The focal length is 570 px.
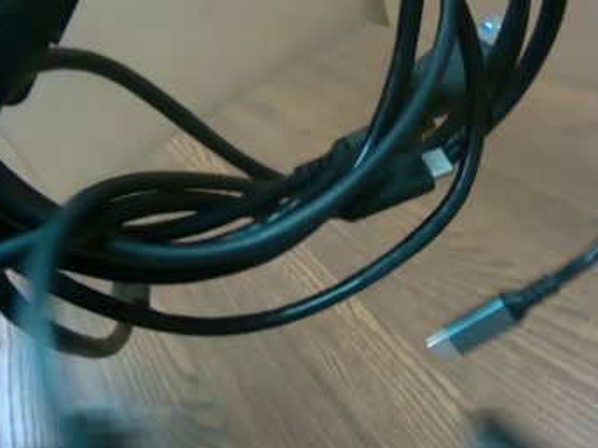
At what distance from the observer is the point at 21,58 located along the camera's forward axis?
155mm

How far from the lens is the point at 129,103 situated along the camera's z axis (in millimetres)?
875

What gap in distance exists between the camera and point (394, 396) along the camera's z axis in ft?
1.48

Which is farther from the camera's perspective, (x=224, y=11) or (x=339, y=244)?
(x=224, y=11)

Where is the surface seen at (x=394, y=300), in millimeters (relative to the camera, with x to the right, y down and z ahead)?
(89, 71, 521)

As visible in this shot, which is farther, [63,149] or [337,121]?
[63,149]

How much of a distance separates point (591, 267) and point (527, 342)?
0.09 metres

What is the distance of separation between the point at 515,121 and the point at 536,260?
0.22m

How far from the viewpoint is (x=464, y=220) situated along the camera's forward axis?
567mm

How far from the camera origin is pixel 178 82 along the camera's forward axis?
89.8cm

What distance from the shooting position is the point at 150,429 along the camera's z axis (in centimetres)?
50.8

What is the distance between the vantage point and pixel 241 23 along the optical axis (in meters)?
0.90

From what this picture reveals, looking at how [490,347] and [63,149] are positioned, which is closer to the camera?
[490,347]

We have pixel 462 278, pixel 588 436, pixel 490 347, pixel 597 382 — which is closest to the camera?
pixel 588 436

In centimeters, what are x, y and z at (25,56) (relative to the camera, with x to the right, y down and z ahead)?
(-7.5, -4.6, 15.6)

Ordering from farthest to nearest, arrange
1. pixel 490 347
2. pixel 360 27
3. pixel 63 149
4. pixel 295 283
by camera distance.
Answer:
1. pixel 360 27
2. pixel 63 149
3. pixel 295 283
4. pixel 490 347

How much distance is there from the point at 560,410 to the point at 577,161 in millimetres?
282

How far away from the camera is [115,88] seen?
2.797 feet

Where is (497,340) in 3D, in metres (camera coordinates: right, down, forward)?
(0.161, 0.095, 0.456)

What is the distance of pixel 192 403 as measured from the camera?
51.3 centimetres

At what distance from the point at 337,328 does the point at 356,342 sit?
0.03 m

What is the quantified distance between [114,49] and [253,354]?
0.53 meters

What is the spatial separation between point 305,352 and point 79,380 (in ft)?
0.82
